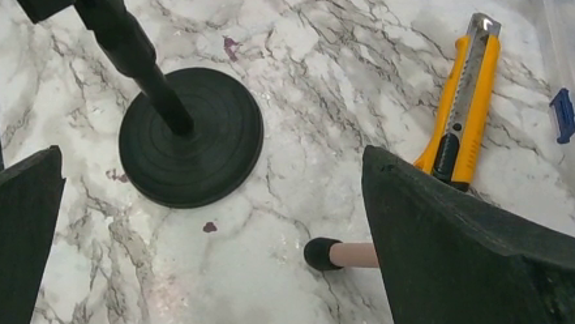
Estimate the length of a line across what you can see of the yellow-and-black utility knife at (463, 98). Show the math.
Actual size ~ 3.1 cm
Opposite edges: (443, 91), (489, 108)
Apparent size = sqrt((489 - 443)**2 + (108 - 91)**2) = 49 px
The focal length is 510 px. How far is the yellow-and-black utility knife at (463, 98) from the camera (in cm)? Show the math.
Depth = focal length * actual size / apparent size = 510 * 3.1 / 49 = 32.3 cm
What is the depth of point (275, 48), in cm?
40.9
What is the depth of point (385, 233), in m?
0.127
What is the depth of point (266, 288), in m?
0.324
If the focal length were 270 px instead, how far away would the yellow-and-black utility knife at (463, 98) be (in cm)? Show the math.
Depth = focal length * actual size / apparent size = 270 * 3.1 / 49 = 17.1 cm
